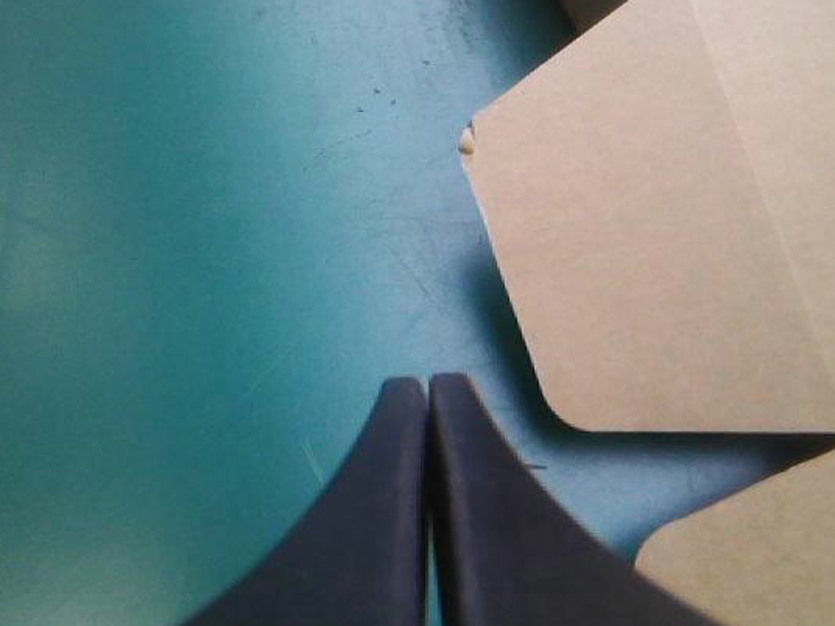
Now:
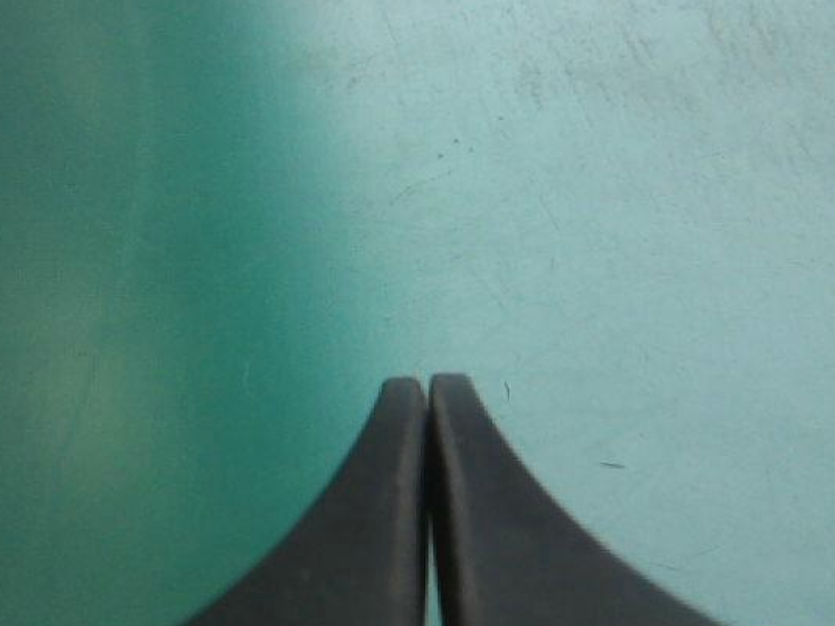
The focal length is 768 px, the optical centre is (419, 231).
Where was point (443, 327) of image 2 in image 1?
[363, 317]
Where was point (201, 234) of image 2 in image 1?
[93, 208]
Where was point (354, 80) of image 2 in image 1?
[261, 11]
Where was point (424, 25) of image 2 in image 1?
out of view
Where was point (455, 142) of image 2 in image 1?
[376, 93]
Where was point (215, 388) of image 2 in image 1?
[119, 392]
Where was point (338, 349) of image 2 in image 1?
[252, 344]
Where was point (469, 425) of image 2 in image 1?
on the gripper
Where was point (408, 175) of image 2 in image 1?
[325, 134]
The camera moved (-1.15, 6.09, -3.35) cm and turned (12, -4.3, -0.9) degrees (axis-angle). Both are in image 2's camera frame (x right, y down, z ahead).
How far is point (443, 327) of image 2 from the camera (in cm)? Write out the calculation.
In image 1: (363, 317)
Lens distortion: small
Without the rotation = (363, 317) rotated by (-12, 4.3, 0.9) degrees = (417, 485)
Shift in y = 485 - 327 = 158 px
Pixels from centre = 485 - 231 = 254 px
Depth = (focal length * move down - pixels from centre * move ahead) / shift = (768 * 6.09 - 254 * (-3.35)) / 158 = (4677.12 - (-850.9)) / 158 = 5528.02 / 158 = 35.0 cm
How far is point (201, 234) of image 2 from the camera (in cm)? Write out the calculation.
In image 1: (93, 208)
Lens distortion: small
Without the rotation = (93, 208) rotated by (-12, 4.3, 0.9) degrees = (154, 364)
Shift in y = 364 - 234 = 130 px
Pixels from centre = 364 - 231 = 133 px
Depth = (focal length * move down - pixels from centre * move ahead) / shift = (768 * 6.09 - 133 * (-3.35)) / 130 = (4677.12 - (-445.55)) / 130 = 5122.67 / 130 = 39.4 cm
